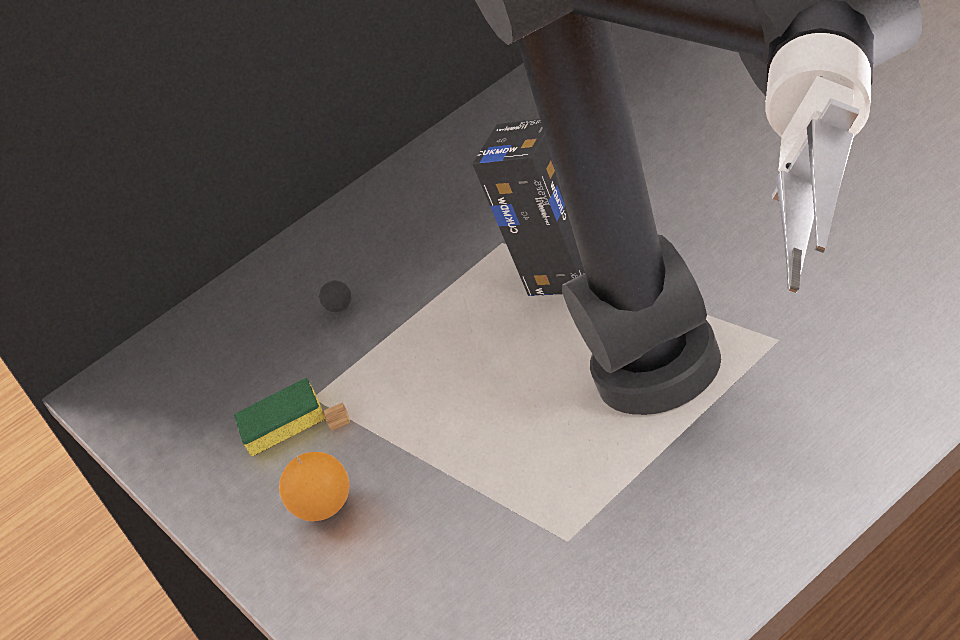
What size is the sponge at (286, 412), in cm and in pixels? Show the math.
Real size ≈ 9.2 cm
Endpoints: (241, 436), (316, 397)
Apparent size = √((316 - 241)² + (436 - 397)²) = 85 px
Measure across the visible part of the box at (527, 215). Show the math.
Real size ≈ 19.8 cm
Endpoints: (501, 124), (551, 294)
Apparent size = √((551 - 501)² + (294 - 124)²) = 177 px
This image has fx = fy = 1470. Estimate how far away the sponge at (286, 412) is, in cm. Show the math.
Depth = focal length × real size / apparent size = 1470 × 9.2 / 85 = 159.1 cm
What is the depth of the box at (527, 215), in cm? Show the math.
Depth = focal length × real size / apparent size = 1470 × 19.8 / 177 = 164.4 cm
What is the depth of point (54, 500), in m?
2.88
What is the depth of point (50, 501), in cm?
287.7
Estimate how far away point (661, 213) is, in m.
1.70
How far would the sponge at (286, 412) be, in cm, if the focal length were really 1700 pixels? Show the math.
Depth = focal length × real size / apparent size = 1700 × 9.2 / 85 = 184.0 cm
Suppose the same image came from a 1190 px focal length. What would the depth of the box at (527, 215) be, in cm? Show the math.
Depth = focal length × real size / apparent size = 1190 × 19.8 / 177 = 133.1 cm
